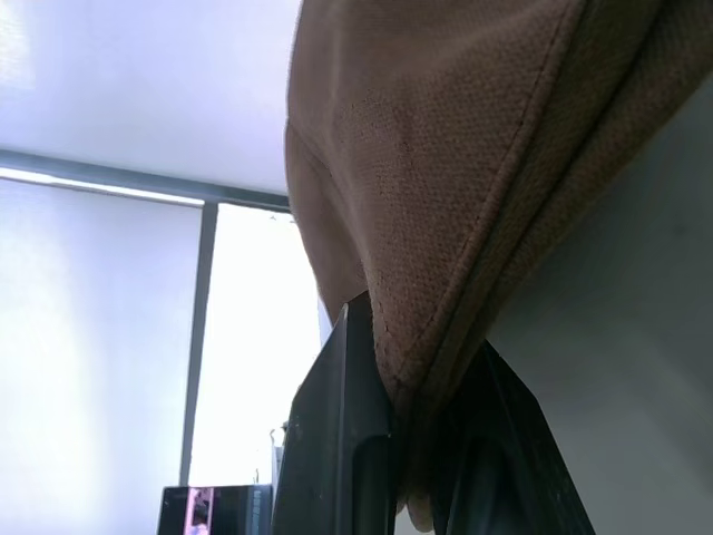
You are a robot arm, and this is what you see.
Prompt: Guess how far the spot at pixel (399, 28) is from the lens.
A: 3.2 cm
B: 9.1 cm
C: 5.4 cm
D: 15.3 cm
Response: B: 9.1 cm

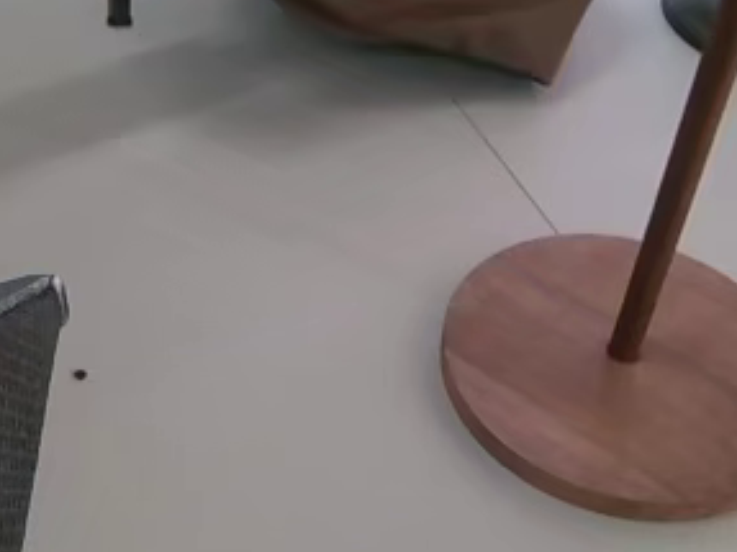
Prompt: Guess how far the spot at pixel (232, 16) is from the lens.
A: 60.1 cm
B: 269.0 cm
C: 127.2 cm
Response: A: 60.1 cm

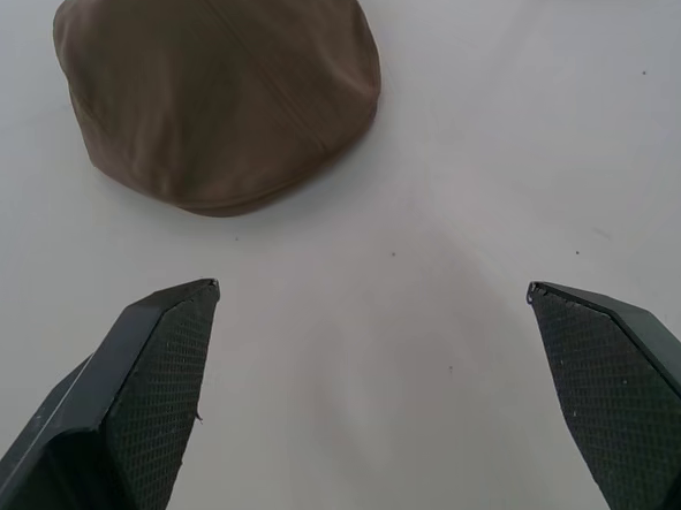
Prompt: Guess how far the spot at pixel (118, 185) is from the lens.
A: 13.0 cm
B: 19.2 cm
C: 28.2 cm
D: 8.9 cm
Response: C: 28.2 cm

